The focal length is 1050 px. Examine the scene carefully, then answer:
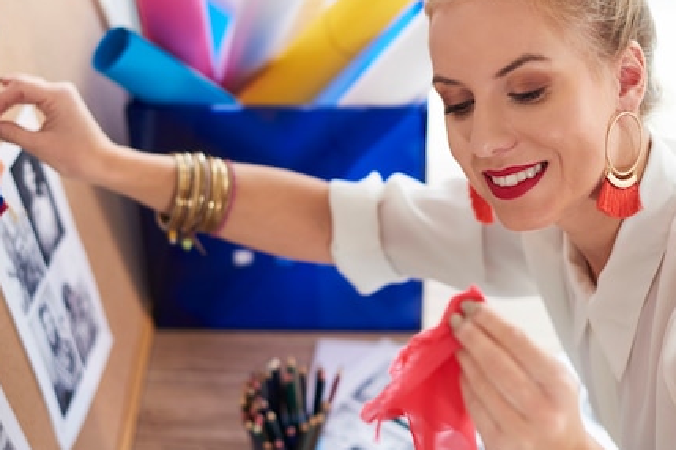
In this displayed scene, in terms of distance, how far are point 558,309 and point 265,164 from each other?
39cm

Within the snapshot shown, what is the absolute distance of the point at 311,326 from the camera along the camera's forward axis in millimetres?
1304

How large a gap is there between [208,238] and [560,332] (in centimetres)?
44

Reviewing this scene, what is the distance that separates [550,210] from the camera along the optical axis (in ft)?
2.72

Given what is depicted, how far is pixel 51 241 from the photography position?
100 cm

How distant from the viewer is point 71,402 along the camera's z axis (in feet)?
3.29

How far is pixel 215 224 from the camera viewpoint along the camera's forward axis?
1.07 meters

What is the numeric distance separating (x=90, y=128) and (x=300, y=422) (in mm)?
348

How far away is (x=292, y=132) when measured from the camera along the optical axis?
119 centimetres

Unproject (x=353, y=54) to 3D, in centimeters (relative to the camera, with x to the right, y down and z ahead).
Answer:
(2, -20, 120)

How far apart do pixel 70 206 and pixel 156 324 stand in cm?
29

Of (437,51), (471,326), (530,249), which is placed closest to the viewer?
(471,326)

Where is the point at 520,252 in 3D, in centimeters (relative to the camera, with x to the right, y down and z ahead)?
(19, 3, 107)

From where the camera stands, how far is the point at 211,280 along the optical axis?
1.28 metres

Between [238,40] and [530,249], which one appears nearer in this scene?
[530,249]

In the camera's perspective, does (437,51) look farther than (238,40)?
No

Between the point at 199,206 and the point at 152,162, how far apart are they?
7cm

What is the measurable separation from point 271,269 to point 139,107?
252 millimetres

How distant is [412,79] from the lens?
1.16 m

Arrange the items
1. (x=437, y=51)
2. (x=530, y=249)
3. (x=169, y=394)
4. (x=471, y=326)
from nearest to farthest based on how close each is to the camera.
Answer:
(x=471, y=326) < (x=437, y=51) < (x=530, y=249) < (x=169, y=394)

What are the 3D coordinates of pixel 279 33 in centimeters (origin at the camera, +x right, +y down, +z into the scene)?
(-7, -22, 120)

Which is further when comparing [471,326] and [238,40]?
[238,40]

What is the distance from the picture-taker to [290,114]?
1.18 metres
